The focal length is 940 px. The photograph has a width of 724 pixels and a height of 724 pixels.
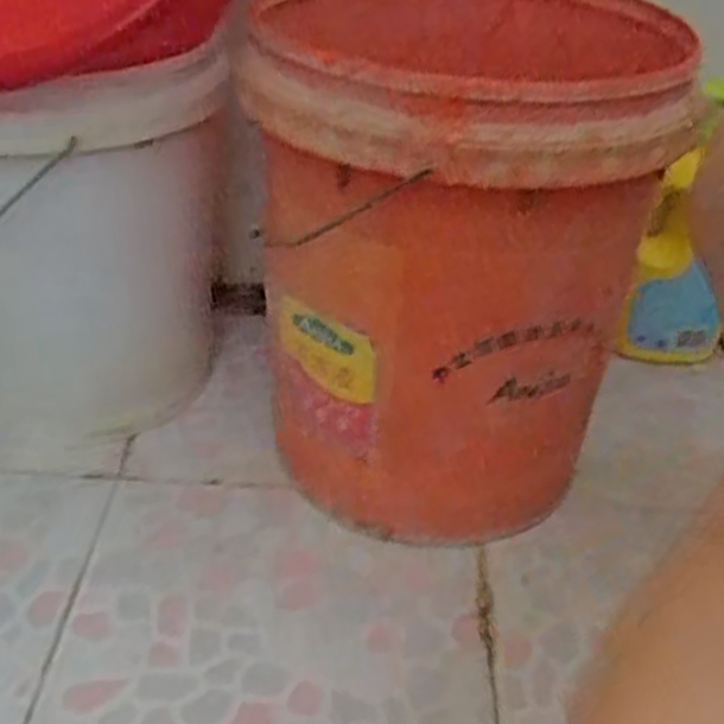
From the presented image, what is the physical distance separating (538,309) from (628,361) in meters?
0.345

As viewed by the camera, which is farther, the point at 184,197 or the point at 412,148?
the point at 184,197

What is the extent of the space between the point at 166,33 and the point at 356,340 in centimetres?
24.9

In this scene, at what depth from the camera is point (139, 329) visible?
93.7 cm

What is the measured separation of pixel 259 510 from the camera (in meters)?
0.769

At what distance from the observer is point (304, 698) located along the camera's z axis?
0.617m

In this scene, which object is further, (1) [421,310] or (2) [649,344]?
(2) [649,344]

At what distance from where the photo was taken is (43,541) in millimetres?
715

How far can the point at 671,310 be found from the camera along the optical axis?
936mm

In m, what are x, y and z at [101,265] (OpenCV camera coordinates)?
(-0.224, -0.083, 0.806)

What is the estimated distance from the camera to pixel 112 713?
60.0cm

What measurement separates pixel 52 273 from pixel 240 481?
0.761ft

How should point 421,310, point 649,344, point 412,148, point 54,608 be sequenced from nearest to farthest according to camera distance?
point 412,148
point 421,310
point 54,608
point 649,344

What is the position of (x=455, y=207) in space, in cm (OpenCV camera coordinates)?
(5.4, -8.9, 54.1)

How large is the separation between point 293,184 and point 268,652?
323 mm

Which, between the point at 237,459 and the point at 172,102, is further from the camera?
the point at 237,459

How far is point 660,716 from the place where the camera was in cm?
28.5

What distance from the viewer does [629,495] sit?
0.834 m

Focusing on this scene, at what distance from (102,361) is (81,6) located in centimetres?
46.0

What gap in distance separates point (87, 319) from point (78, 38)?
339 millimetres

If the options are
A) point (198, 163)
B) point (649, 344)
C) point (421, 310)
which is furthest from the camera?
point (649, 344)

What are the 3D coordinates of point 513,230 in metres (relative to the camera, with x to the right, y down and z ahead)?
(0.090, -0.078, 0.560)

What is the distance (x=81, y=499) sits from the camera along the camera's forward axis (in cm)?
75.5
